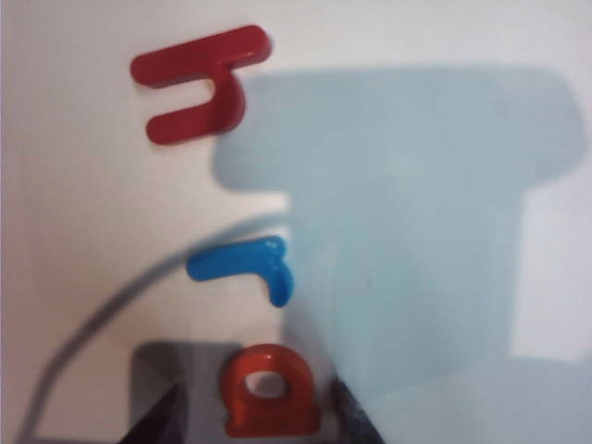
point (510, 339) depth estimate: 99 mm
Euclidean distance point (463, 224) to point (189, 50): 73 mm
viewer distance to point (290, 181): 99 mm
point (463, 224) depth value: 97 mm
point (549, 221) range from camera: 95 mm
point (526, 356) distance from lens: 99 mm
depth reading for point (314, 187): 99 mm
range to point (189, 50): 94 mm
